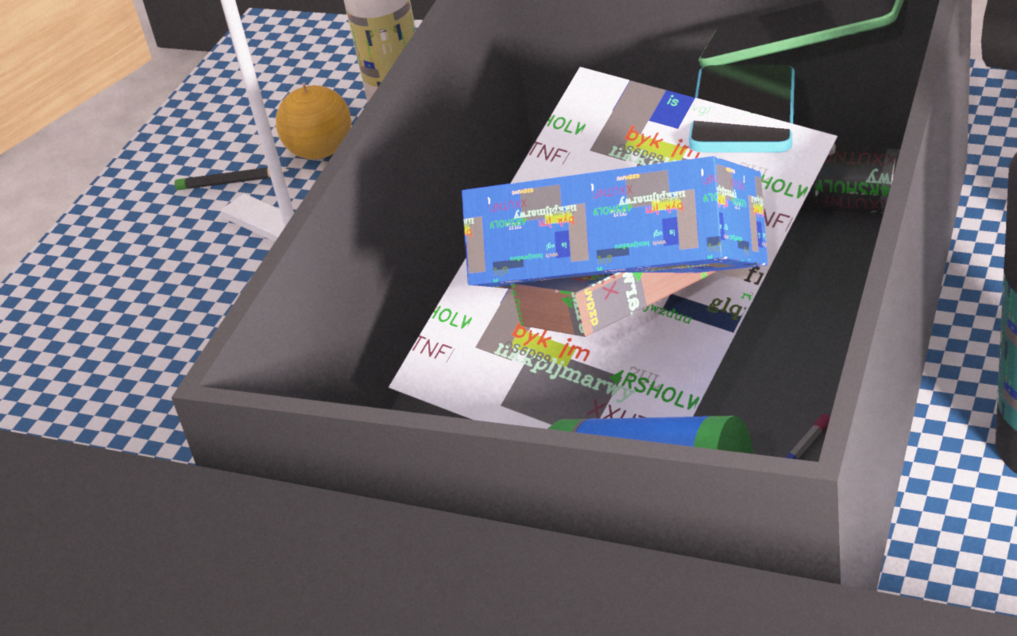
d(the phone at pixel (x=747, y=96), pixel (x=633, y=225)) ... 28.4 cm
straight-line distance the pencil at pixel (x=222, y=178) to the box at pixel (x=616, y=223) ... 64.4 cm
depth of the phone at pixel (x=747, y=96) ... 128.8 cm
